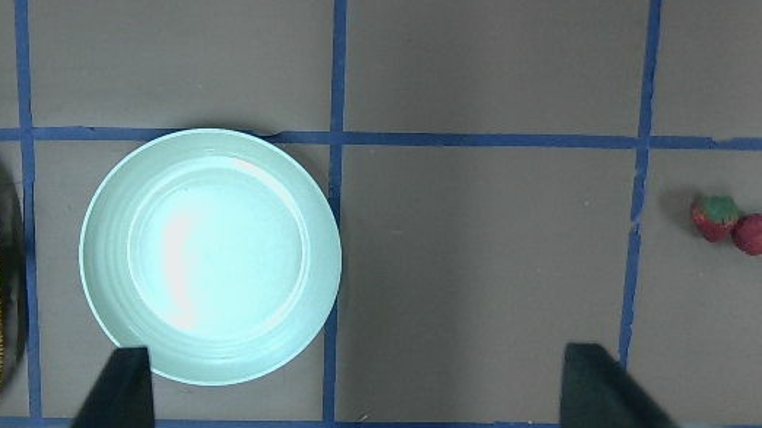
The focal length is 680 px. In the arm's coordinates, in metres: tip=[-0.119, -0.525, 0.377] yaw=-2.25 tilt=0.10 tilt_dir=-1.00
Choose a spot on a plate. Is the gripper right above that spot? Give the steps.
Plate: at (209, 253)
Spot straight below the gripper: (319, 192)
Offset right in the picture ≈ -0.086 m
Offset up in the picture ≈ -0.048 m
Picture right, in the arm's axes = (cos(yaw), sin(yaw)) = (cos(-2.25), sin(-2.25)) = (-0.628, -0.778)
Picture up, in the arm's axes = (-sin(yaw), cos(yaw)) = (0.778, -0.628)
Move = offset right × picture right + offset up × picture up = -0.086 × (-0.628, -0.778) + (-0.048) × (0.778, -0.628) = (0.017, 0.097) m
Goal = tip + move = (-0.119, -0.525) + (0.017, 0.097) = (-0.102, -0.428) m
Length of the move = √(0.017² + 0.097²) = 0.098 m
Lined up (within 0.02 m)? 0.098 ≥ 0.02, so no
